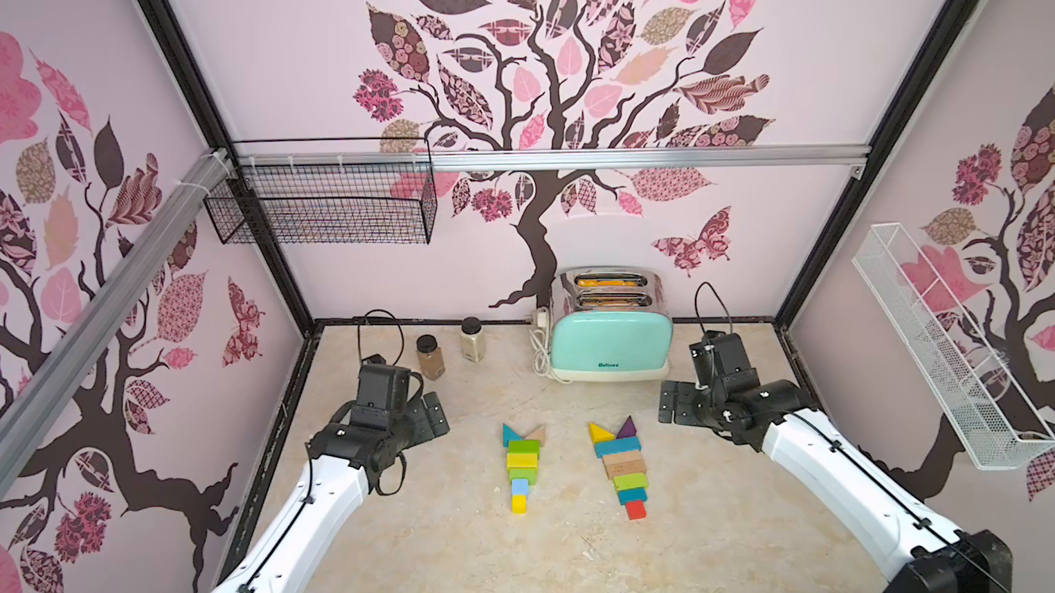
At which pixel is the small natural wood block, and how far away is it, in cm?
(538, 434), 102.0 cm
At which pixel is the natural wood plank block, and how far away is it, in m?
(615, 466), 0.975 m
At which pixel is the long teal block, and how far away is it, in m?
(633, 444), 1.016 m
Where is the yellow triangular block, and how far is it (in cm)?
(596, 434), 100.8 cm
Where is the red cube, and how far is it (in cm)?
(636, 510), 92.7 cm
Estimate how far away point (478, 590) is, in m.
0.84
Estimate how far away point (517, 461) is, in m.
0.97
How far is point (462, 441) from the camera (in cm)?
103.1
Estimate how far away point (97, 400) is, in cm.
67.0
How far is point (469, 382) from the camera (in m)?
1.13
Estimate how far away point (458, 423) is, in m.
1.06
